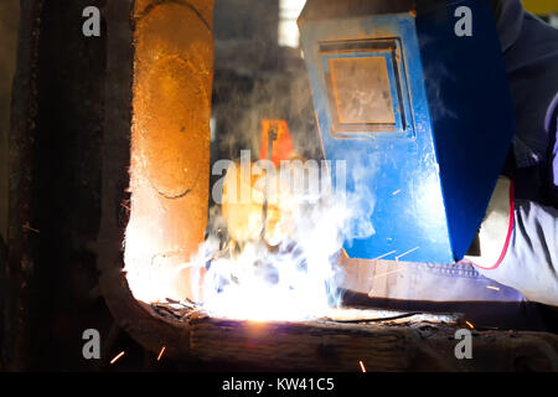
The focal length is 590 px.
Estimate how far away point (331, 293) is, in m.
1.007
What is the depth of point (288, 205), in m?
1.052
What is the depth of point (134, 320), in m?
0.698
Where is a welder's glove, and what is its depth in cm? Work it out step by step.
Position in the image: (496, 227)
Edges: (481, 272), (507, 179)
Size in pixels = √((507 − 481)² + (272 − 179)²) = 97 px
Actual size ≈ 13.0 cm
Depth = focal length × actual size ÷ size in pixels = 590 × 13.0 ÷ 97 = 79.1 cm
